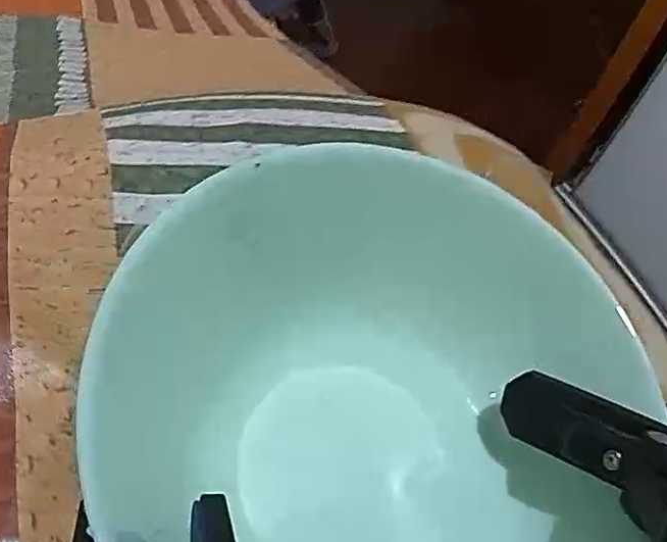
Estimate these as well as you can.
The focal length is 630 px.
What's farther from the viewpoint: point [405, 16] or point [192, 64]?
point [405, 16]

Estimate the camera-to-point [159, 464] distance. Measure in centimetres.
approx. 12.2 cm

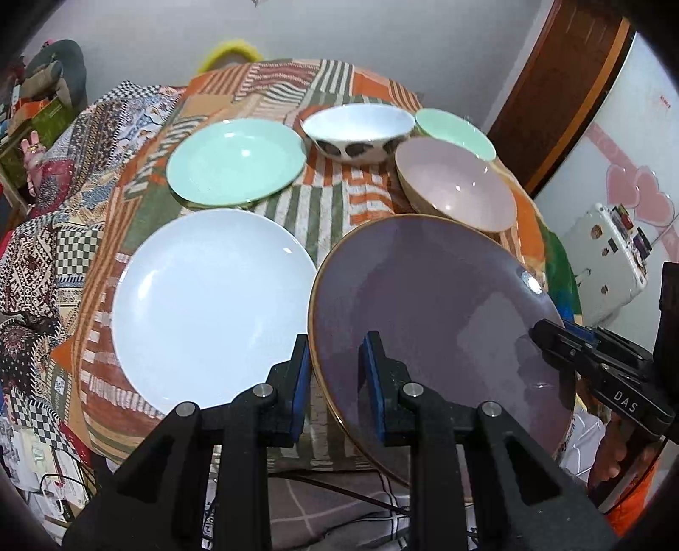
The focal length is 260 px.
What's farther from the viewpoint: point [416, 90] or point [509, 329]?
point [416, 90]

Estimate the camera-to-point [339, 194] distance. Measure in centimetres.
approx. 27.1 cm

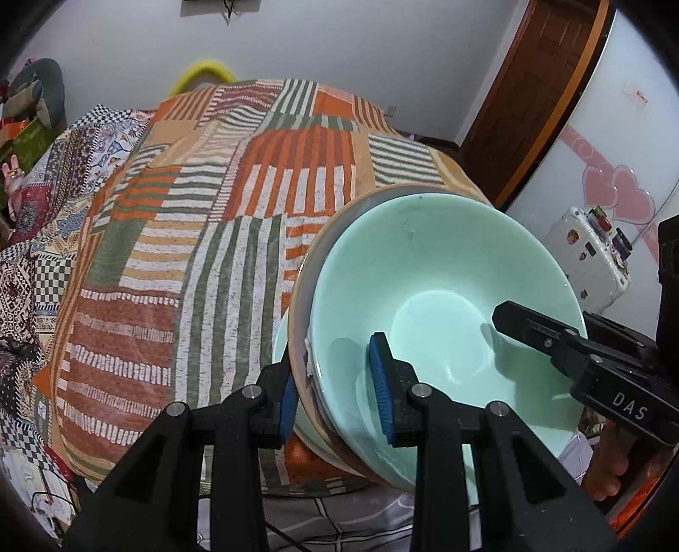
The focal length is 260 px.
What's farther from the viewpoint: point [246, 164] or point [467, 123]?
point [467, 123]

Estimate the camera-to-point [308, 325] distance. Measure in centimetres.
approx. 9.6 cm

